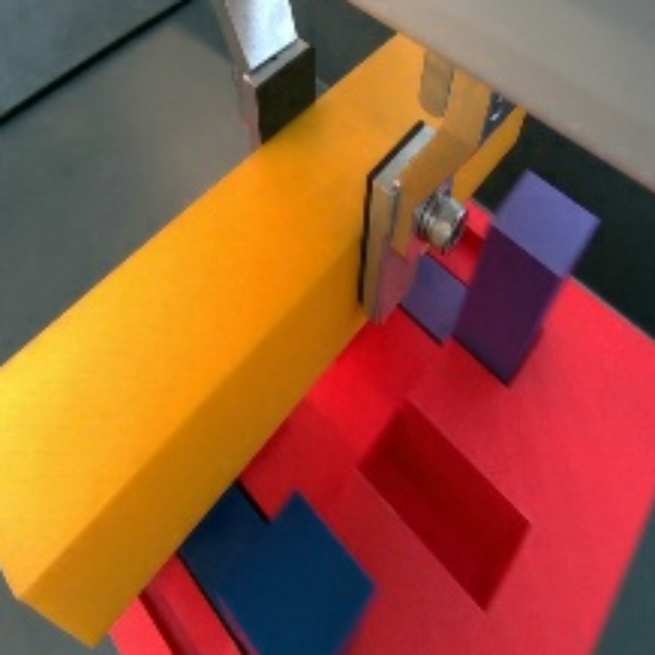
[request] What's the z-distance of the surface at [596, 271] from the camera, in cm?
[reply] 30.0cm
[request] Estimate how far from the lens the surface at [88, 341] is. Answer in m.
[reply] 0.098m
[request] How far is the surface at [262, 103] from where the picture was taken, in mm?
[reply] 127mm
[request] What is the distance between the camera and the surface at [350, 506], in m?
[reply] 0.185m
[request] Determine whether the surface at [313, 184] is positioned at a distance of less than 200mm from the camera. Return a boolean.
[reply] true
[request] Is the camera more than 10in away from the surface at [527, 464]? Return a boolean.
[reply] false
